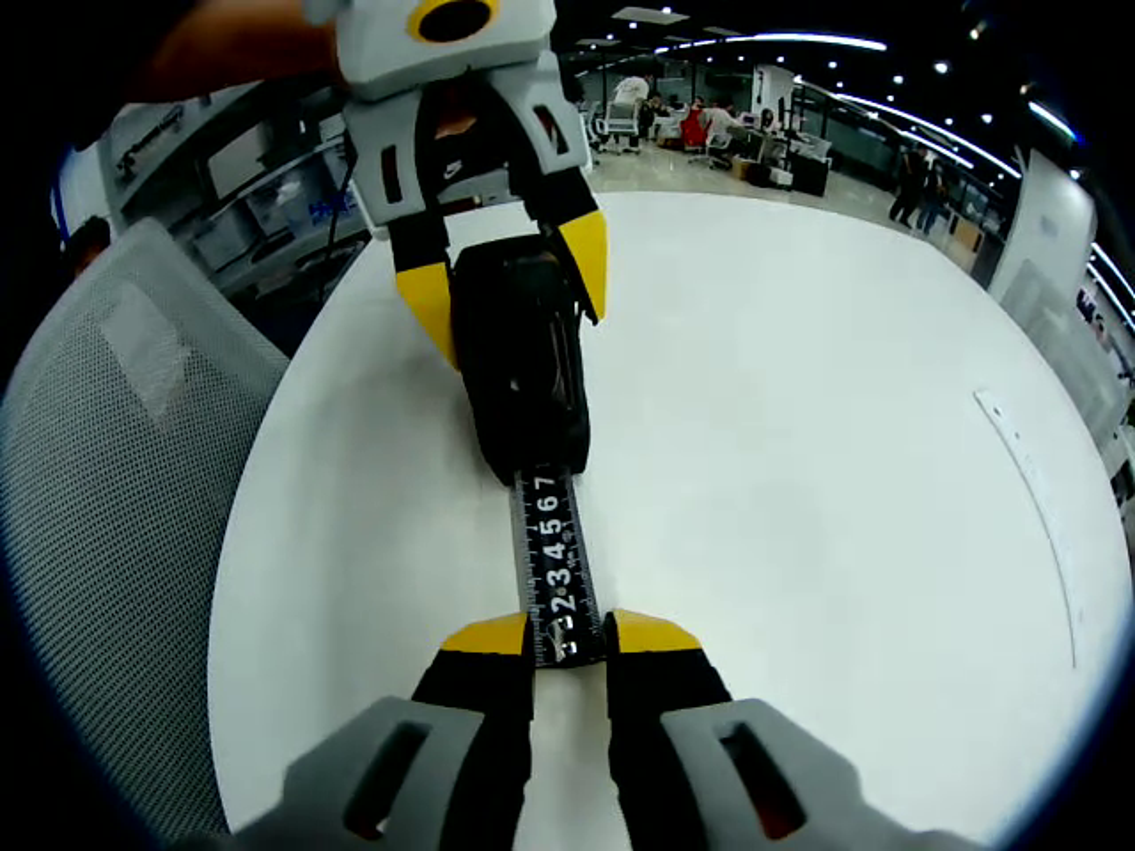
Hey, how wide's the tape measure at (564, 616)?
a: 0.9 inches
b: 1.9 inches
a
